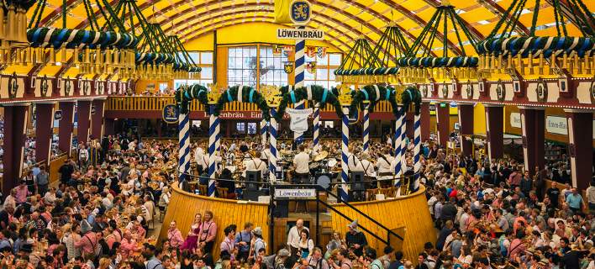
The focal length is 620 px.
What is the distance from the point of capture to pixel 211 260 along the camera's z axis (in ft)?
36.4

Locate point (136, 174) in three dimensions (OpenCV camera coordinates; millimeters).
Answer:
(-5239, 1299, 20234)

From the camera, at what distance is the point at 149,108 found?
3856 cm

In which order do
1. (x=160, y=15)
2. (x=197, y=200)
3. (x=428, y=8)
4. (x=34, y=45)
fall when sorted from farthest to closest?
1. (x=160, y=15)
2. (x=428, y=8)
3. (x=197, y=200)
4. (x=34, y=45)

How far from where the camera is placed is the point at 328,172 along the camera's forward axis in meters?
17.2

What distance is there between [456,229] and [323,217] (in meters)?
3.79

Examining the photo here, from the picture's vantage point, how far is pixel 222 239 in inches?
543

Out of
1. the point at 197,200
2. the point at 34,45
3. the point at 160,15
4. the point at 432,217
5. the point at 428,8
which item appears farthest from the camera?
the point at 160,15

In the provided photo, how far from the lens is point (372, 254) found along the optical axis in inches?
445

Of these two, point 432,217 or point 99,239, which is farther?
point 432,217

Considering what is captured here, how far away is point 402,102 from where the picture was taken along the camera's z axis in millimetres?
16453

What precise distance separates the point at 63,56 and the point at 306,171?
705 cm

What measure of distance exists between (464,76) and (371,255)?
8.18 m

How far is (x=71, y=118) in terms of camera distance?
98.8 feet

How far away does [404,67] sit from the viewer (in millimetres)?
18484

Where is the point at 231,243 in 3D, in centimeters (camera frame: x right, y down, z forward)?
(-126, 208, 1191)

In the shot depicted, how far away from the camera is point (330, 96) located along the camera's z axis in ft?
50.1

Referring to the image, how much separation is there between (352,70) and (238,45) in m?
18.6

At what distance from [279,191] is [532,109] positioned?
14718 mm

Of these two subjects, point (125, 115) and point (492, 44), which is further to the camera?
point (125, 115)

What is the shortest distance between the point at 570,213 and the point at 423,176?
644cm

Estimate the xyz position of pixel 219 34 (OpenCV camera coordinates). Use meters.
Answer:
(-5.83, -7.53, 46.59)
